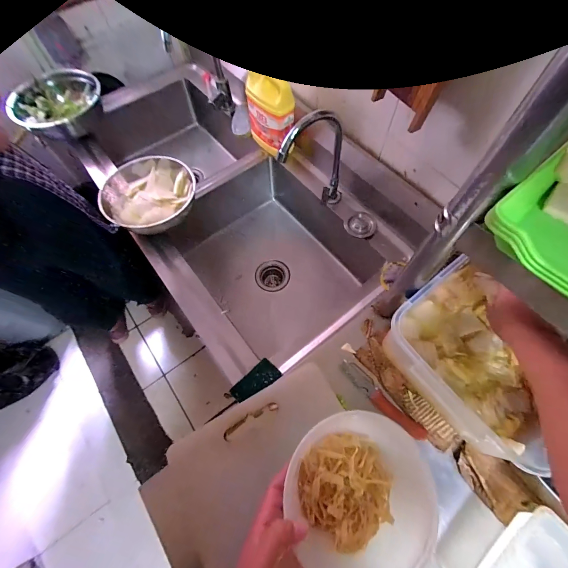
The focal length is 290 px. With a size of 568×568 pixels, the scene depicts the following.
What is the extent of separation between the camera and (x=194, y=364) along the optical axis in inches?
56.40

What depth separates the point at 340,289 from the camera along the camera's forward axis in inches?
36.13

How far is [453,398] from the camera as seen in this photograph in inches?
14.92

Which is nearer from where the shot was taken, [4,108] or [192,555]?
[192,555]

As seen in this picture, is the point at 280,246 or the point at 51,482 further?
the point at 51,482

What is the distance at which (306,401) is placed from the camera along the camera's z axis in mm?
493

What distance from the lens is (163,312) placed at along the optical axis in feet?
5.153

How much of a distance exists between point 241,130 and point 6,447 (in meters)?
1.695

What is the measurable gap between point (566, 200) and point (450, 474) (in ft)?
1.350

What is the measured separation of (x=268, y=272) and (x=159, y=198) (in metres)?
0.421

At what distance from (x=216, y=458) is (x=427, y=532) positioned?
0.996 ft

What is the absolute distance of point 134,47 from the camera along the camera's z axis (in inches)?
45.89

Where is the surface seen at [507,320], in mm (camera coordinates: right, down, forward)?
(297, 48, 385)

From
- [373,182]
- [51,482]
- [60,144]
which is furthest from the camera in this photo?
[51,482]

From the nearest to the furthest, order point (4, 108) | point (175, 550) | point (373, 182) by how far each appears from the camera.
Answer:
point (175, 550)
point (373, 182)
point (4, 108)

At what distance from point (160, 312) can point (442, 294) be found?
4.665 ft

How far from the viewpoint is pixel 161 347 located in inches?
58.24

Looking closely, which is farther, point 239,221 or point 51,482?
point 51,482

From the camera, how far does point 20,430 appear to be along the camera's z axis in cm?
132.6

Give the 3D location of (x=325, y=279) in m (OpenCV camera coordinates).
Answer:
(0.135, -0.013, 0.938)

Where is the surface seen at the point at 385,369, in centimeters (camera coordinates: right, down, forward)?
(17.9, 15.0, 51.4)

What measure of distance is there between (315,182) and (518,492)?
82.8 centimetres

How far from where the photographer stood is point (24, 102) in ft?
3.080
